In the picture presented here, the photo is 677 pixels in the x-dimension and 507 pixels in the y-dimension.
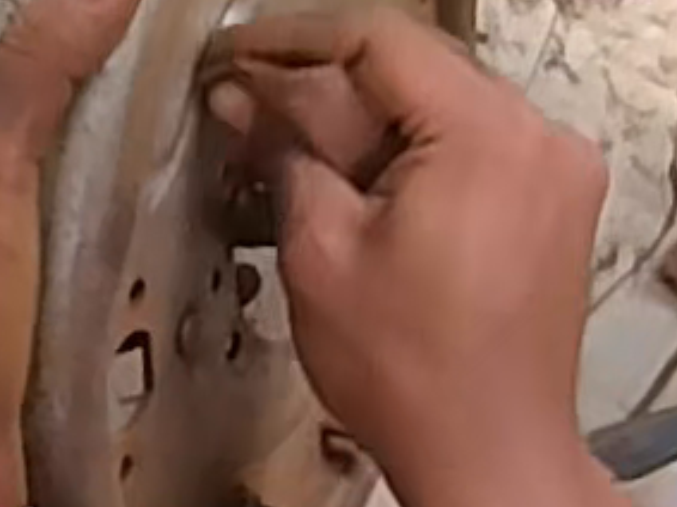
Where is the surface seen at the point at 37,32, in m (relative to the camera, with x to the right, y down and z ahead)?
(-0.067, -0.049, 0.327)

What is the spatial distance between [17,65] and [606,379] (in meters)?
0.38

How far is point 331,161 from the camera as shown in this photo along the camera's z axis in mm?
391

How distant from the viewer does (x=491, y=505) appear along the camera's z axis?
36.1 centimetres

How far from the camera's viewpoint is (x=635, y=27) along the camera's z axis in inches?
24.60

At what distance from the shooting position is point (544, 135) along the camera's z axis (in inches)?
14.87

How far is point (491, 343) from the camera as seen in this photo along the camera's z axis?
0.36 m

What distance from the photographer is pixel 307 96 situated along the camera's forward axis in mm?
389

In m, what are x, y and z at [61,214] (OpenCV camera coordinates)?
(-0.064, -0.009, 0.344)

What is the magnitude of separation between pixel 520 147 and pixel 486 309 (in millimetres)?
41

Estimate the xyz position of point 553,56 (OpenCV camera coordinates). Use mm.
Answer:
(89, -82, 625)

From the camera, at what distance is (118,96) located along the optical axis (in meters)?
0.35

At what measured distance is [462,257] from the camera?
362 mm

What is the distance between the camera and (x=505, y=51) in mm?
624

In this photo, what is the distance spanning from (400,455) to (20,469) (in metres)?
0.09

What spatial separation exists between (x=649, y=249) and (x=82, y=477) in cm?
33.4
